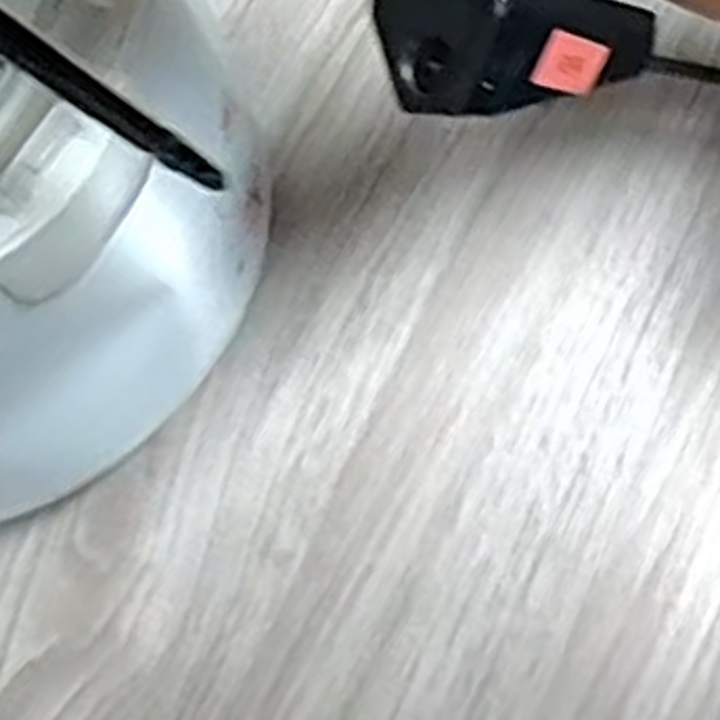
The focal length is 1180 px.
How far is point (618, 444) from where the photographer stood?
15.52 inches

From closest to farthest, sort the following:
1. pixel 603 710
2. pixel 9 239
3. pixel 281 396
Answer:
1. pixel 9 239
2. pixel 603 710
3. pixel 281 396

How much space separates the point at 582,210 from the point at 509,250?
0.099ft

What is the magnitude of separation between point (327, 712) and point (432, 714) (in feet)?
0.105

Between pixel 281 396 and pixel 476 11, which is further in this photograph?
pixel 281 396

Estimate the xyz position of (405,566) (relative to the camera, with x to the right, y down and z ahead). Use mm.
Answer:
(16, 65, 392)

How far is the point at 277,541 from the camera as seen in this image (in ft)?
1.312

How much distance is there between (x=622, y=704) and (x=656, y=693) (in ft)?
0.036

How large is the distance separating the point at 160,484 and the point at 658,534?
0.537ft

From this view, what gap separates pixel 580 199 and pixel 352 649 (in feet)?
0.551

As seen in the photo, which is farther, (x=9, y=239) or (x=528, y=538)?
(x=528, y=538)

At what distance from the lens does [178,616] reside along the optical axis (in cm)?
39.8

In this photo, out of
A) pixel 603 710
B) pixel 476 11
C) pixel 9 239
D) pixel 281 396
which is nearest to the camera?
pixel 476 11

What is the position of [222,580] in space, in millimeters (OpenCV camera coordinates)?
(-42, 68, 399)

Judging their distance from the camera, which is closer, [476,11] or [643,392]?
[476,11]

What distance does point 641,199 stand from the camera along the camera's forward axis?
41.2cm

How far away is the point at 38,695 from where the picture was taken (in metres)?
0.396

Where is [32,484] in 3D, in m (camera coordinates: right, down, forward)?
(-0.095, 0.035, 0.376)

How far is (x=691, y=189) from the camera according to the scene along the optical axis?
0.411 metres

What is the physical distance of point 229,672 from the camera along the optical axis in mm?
393

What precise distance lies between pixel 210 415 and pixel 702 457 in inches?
6.49

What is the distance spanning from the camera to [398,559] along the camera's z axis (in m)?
0.392

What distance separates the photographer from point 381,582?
0.392 m
